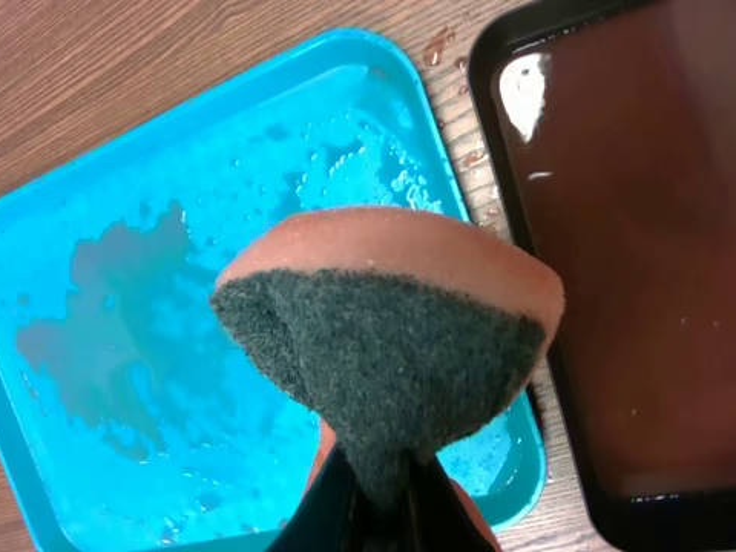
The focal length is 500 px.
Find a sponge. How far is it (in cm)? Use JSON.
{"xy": [385, 353], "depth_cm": 7.3}
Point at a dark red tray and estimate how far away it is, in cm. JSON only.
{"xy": [692, 261], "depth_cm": 25.1}
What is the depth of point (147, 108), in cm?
33.1
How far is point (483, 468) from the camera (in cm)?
29.8
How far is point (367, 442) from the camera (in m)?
0.076
